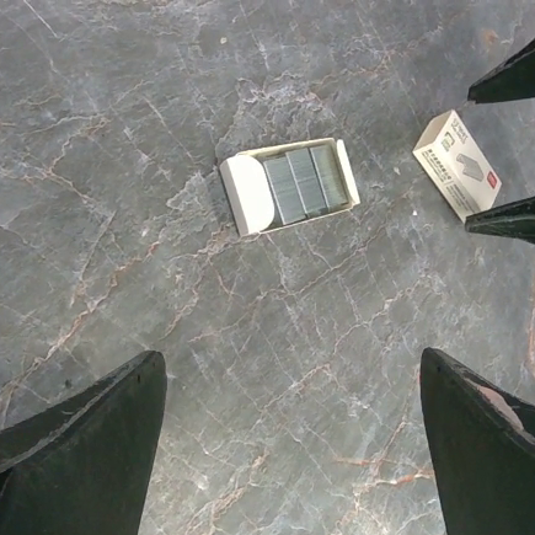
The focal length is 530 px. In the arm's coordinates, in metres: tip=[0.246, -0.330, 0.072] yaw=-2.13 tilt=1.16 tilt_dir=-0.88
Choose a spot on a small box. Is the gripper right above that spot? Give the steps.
Small box: at (447, 150)
Spot straight below the gripper: (193, 370)
Error right in the picture ≈ 0.133 m
Error up in the picture ≈ 0.116 m
Picture right, in the arm's axes = (cos(yaw), sin(yaw)) = (cos(-2.13), sin(-2.13)) = (-0.531, -0.848)
Picture up, in the arm's axes = (-sin(yaw), cos(yaw)) = (0.848, -0.531)
Move = error right × picture right + error up × picture up = 0.133 × (-0.531, -0.848) + 0.116 × (0.848, -0.531) = (0.028, -0.174) m
Goal = tip + move = (0.246, -0.330) + (0.028, -0.174) = (0.274, -0.504) m
Distance to move = √(0.028² + (-0.174)²) = 0.176 m
Lined up (within 0.02 m)? 0.176 ≥ 0.02, so no
